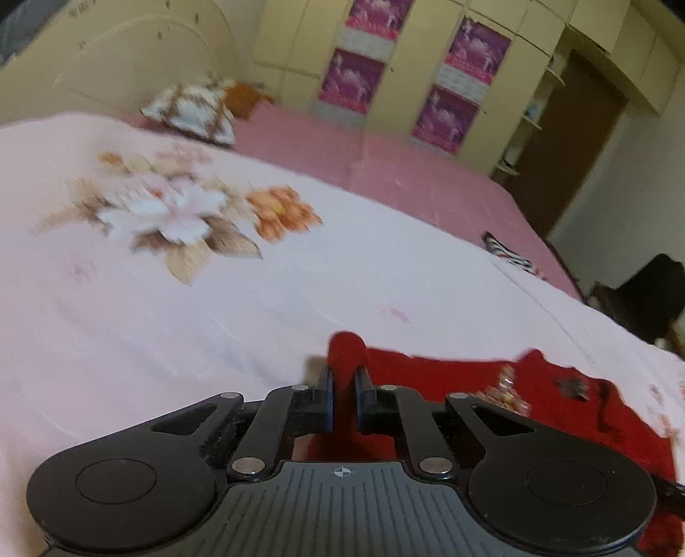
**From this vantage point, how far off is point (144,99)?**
about 94.6 cm

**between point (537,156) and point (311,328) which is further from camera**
point (537,156)

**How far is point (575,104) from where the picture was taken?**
about 181.6 cm

